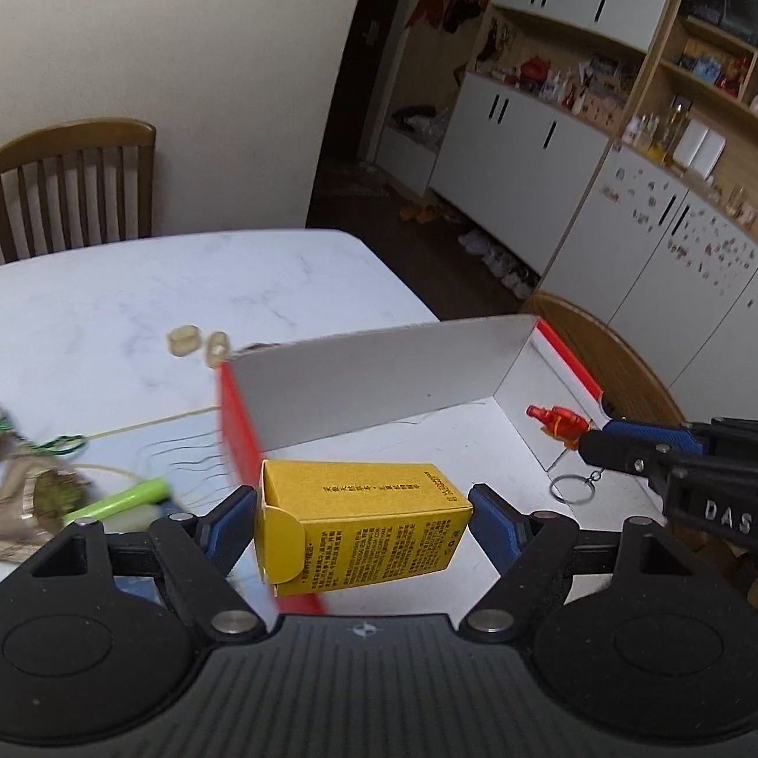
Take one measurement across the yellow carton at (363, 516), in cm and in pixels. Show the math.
Physical size: about 4.0 cm
Opposite edges: (361, 585), (365, 463)
Size in the image = sqrt((365 - 361)^2 + (585 - 463)^2) = 122 px
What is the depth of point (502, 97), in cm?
184.3
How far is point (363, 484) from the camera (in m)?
0.14
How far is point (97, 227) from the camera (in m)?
0.96
